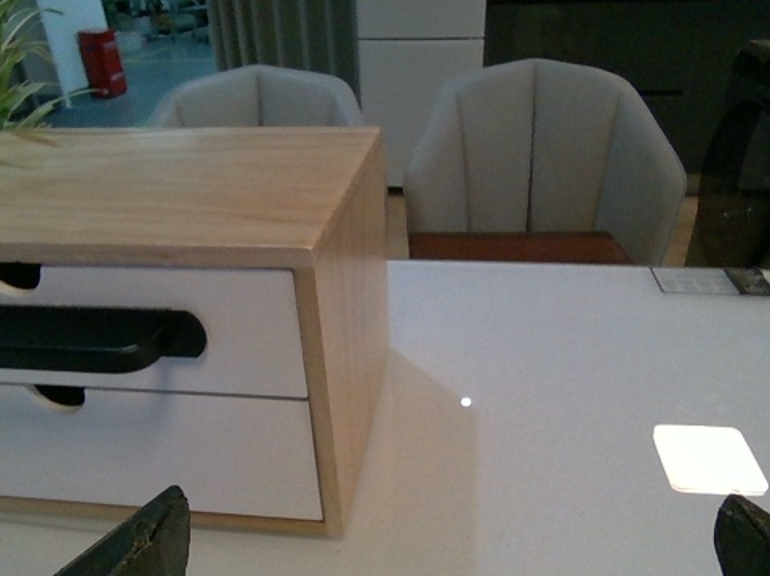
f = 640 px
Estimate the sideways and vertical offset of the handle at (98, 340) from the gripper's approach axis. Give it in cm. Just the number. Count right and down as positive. (-16.8, 8.4)
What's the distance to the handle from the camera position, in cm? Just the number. 33.6
